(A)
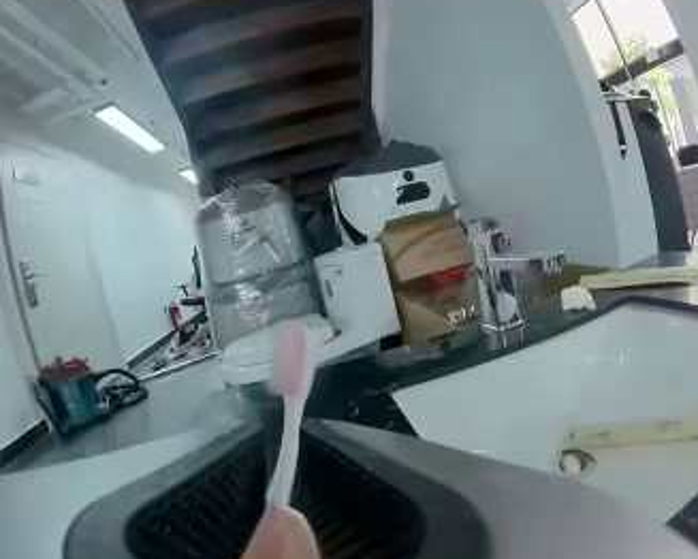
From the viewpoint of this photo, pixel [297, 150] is 8.1 feet away.
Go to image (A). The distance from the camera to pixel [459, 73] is 4.2 feet.
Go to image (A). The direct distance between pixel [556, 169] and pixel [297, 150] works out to 6.4 feet.
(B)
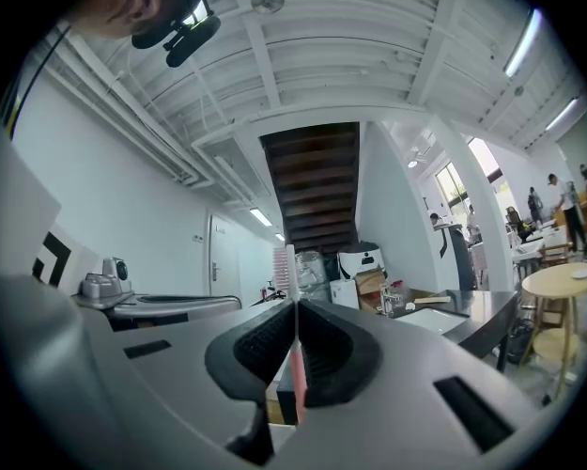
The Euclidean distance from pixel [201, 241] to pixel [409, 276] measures 10.0 feet.
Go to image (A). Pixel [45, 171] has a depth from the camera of 6.1 feet.
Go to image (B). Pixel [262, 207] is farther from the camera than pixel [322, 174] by 5.3 feet.
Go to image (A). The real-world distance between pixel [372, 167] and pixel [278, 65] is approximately 3.3 feet.
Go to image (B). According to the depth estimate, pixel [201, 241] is 7.4 feet from the camera.
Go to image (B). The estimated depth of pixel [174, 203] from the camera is 5.7 feet.
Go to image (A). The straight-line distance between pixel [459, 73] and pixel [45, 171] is 10.0 feet.
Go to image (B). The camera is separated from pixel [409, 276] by 3.9 feet.
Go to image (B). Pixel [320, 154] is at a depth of 5.9 feet.
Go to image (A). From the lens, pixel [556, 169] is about 3.4 feet away.
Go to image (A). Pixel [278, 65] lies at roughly 5.7 feet from the camera.
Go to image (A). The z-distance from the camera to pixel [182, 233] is 15.2 feet.
